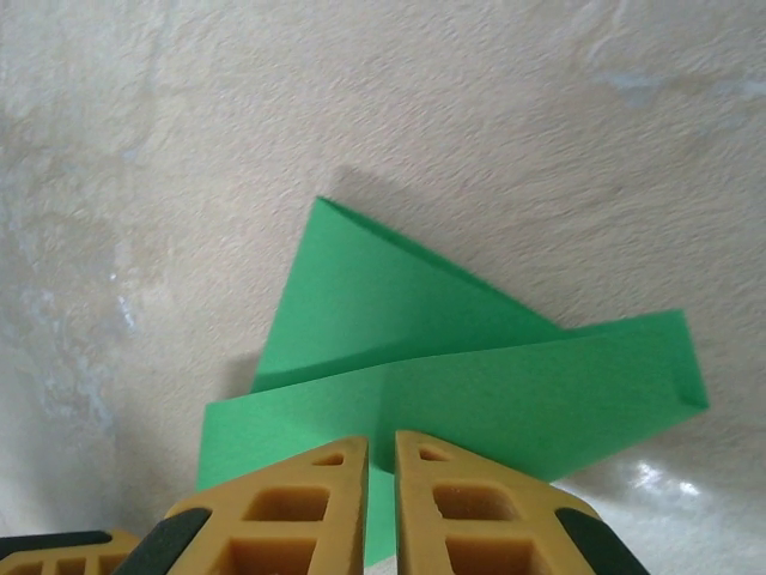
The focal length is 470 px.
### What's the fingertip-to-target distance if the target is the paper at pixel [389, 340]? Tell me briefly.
The paper at pixel [389, 340] is located 23 mm from the end effector's fingertips.

